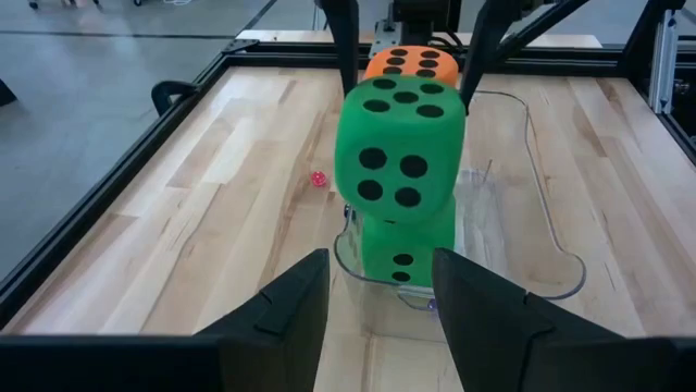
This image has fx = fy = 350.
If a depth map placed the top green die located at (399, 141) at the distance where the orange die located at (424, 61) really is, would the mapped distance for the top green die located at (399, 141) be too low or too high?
Too high.
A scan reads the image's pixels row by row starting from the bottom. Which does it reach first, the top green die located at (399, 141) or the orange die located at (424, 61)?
The top green die.
